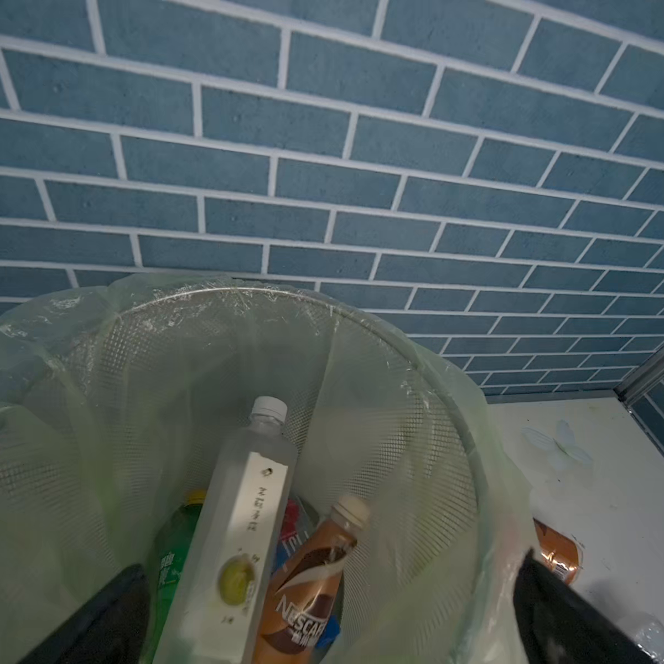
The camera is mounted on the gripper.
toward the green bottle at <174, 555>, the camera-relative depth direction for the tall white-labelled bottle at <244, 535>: farther
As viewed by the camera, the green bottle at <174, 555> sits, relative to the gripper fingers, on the left.
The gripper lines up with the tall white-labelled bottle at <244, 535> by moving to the left.
